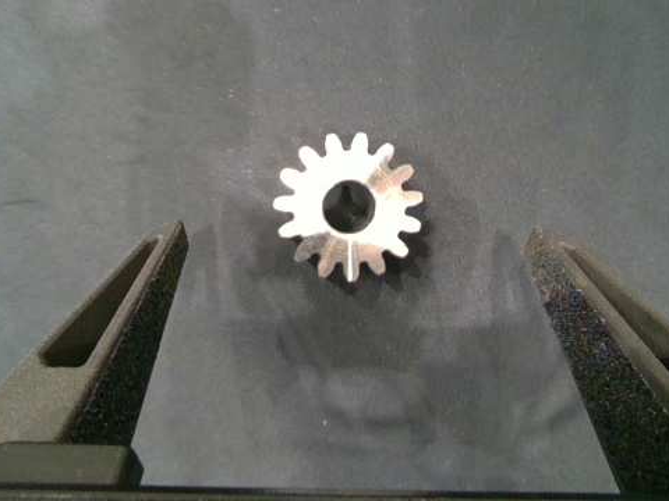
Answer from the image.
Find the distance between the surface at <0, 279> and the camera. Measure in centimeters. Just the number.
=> 15.1
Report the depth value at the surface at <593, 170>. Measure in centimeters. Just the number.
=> 15.9
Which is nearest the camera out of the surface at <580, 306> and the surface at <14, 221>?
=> surface at <580, 306>
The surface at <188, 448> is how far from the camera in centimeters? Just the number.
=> 15.9
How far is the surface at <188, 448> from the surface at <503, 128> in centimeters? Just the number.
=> 15.8
